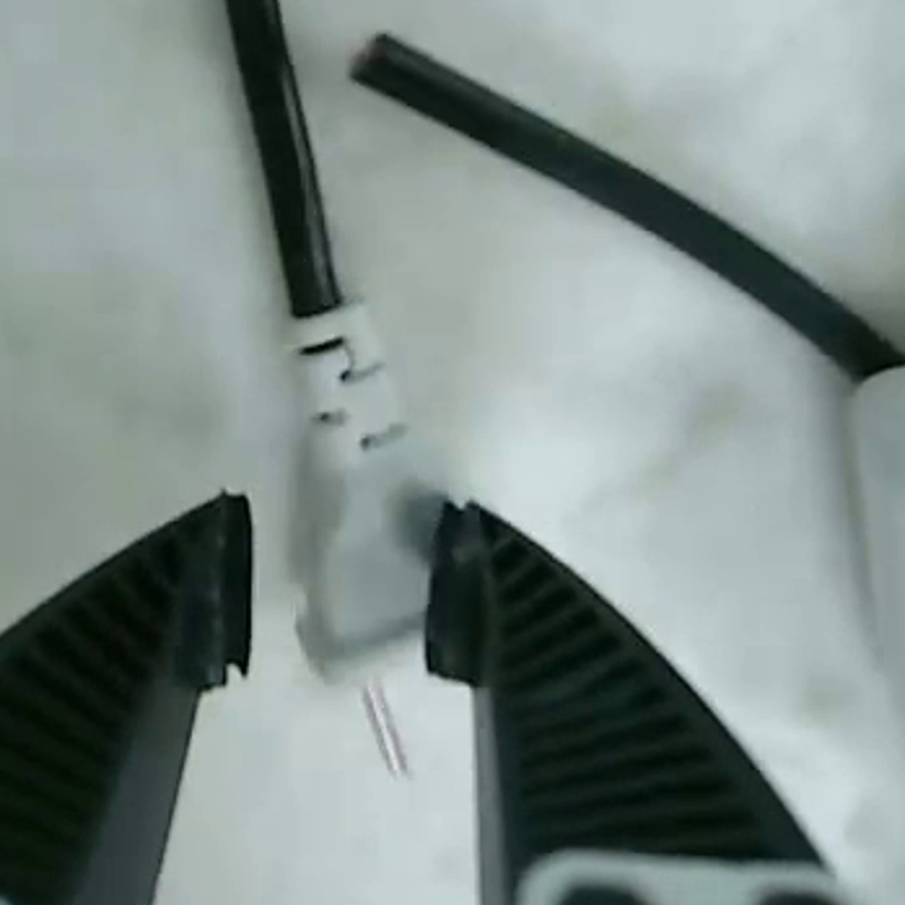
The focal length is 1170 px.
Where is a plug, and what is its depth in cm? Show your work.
Pixel: (369, 514)
Opposite edges: (304, 490), (434, 488)
Apparent size = sqrt((434 - 304)^2 + (490 - 488)^2) = 130 px
True size: about 1.4 cm
Depth = focal length * true size / apparent size = 1170 * 1.4 / 130 = 12.6 cm
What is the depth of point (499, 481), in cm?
12.3
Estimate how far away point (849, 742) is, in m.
0.137
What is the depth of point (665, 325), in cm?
11.6
